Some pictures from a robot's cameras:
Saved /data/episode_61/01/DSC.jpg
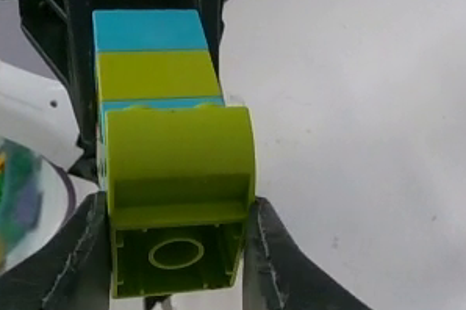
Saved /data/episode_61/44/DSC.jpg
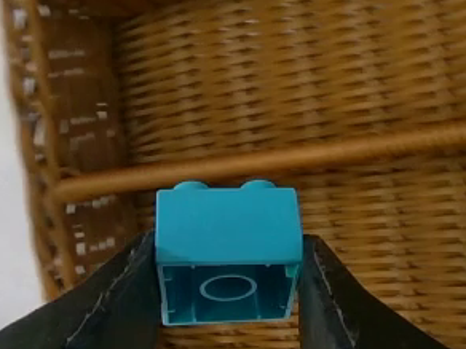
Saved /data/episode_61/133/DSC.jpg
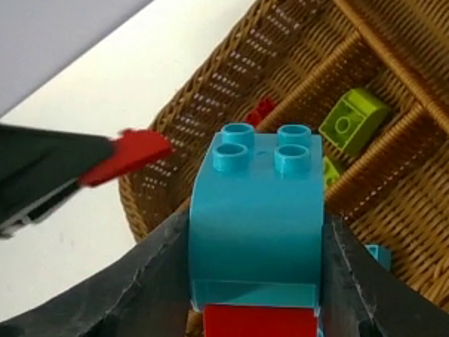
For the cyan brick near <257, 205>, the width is 3.2 centimeters.
